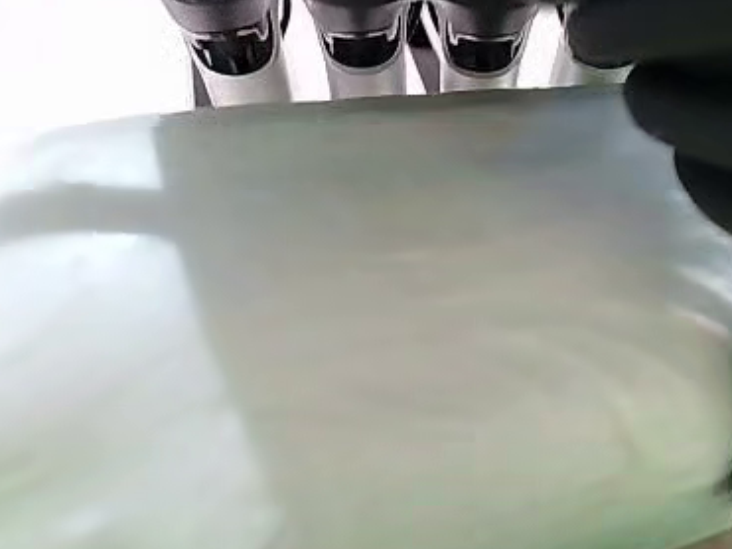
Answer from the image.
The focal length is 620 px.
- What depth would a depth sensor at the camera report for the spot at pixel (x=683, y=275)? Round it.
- around 3 inches
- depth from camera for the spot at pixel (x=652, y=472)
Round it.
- around 3 inches
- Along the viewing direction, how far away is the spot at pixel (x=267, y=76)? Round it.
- around 5 inches
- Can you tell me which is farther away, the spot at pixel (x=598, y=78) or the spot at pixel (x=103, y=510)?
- the spot at pixel (x=598, y=78)
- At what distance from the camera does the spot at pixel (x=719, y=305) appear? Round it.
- around 3 inches
